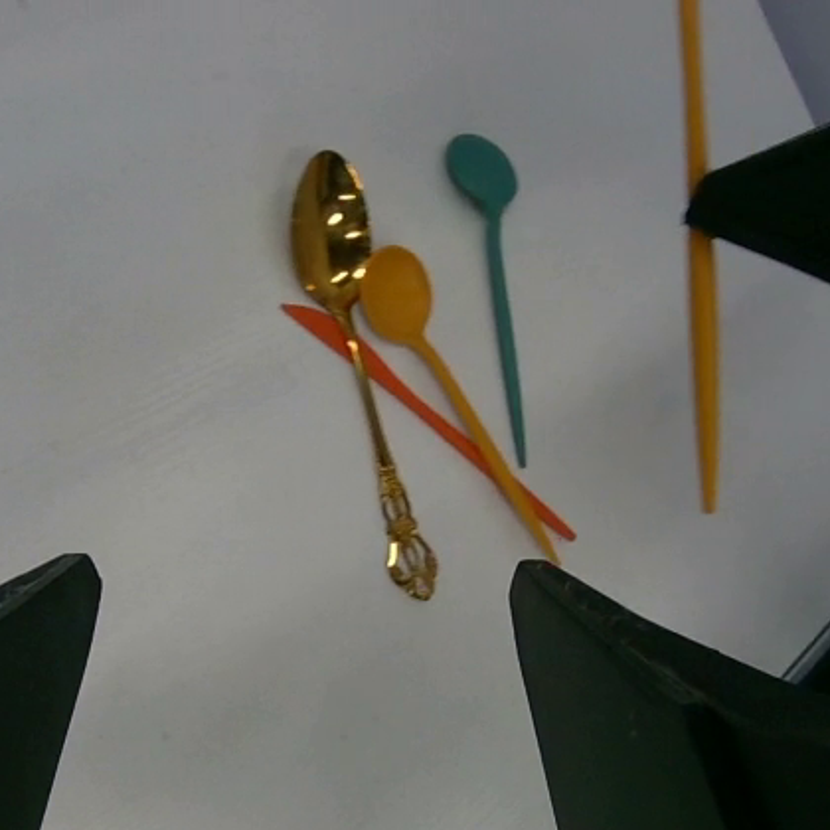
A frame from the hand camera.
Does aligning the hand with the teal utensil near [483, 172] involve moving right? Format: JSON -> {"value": true}
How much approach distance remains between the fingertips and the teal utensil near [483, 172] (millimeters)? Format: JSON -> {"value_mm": 291}
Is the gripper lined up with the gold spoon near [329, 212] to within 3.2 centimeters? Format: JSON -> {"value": false}
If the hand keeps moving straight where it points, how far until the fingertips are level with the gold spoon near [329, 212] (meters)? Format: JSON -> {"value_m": 0.219}
